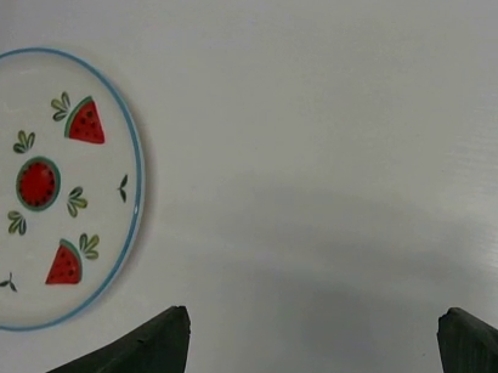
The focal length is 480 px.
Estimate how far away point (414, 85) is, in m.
0.281
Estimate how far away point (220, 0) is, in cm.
31.7
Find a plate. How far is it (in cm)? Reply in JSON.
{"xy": [34, 157], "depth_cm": 34.9}
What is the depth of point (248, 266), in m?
0.306
